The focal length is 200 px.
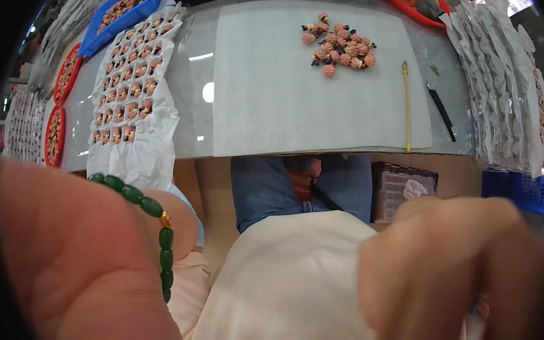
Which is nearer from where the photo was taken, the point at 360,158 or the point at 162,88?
the point at 162,88

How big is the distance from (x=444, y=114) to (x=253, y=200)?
48.2cm

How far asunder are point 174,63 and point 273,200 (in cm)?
39.7

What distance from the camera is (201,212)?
108.0cm

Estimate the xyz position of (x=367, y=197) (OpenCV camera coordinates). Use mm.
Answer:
(250, 72, 465)

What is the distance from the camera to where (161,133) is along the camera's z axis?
297 mm

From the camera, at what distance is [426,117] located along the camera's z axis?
0.273 m

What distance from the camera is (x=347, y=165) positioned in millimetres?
495

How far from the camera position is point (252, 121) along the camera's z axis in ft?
1.006

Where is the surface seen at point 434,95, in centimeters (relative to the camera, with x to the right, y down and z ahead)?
(31.9, -15.4, 26.7)

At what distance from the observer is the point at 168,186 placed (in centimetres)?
24.2

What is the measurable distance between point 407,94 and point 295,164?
1.540ft

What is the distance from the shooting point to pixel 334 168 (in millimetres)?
516

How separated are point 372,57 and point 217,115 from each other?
283 millimetres

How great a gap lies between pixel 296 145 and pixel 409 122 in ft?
0.688

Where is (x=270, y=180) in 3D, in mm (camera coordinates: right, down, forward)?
(-5, 26, 490)

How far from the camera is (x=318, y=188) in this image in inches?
19.69

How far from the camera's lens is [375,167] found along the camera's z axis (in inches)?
36.97

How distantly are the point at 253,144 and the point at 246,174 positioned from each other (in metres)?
0.187
